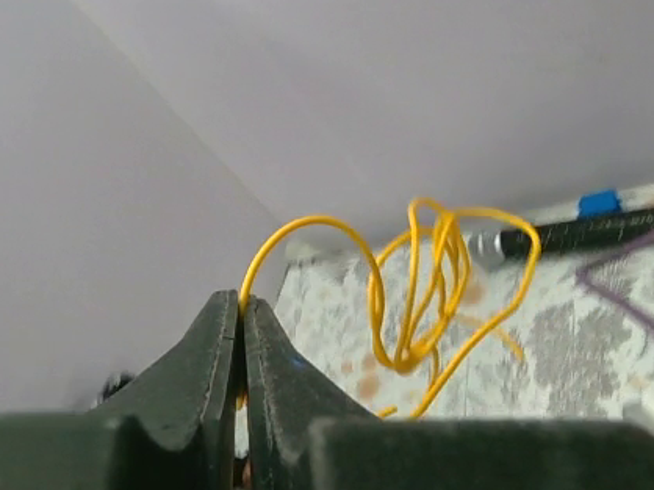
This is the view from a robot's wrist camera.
**Question:** Relative to the camera, is point (304, 271) nearer than point (122, 262)?
**Answer:** no

**Question:** How far back from the lens is point (183, 68)? Reply in plain English.
**Answer:** 87.6 cm, roughly.

**Question:** Give an estimate of the distance between point (122, 262) and point (304, 271). Reply in plain English.
**Answer:** About 35.1 cm, straight-line.

**Question:** the camera and point (233, 243) more than 200 cm apart?
**Answer:** no

**Question:** What's the distance from my viewpoint to point (72, 187)? Reply in plain English.
**Answer:** It's roughly 78.0 cm from the lens.

**Question:** How far back from the lens is point (269, 169)? Reply in plain English.
**Answer:** That's 100.5 cm.

**Question:** How far away does point (570, 205) sit from the point where this was shot? Reply in plain English.
**Answer:** Somewhere near 85.5 cm.

